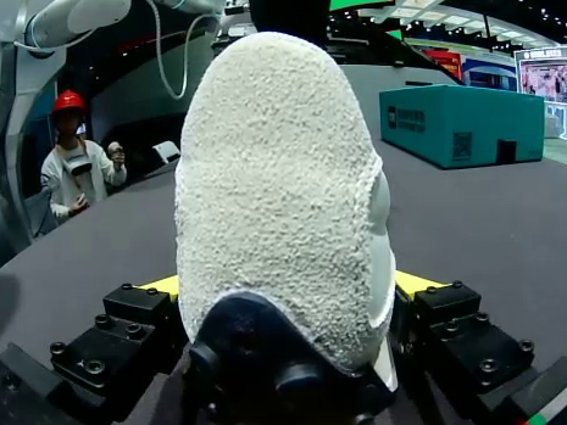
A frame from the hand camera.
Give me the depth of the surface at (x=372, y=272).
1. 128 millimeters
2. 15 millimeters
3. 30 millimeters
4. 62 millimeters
4. 62 millimeters
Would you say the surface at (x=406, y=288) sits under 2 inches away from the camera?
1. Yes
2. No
2. No
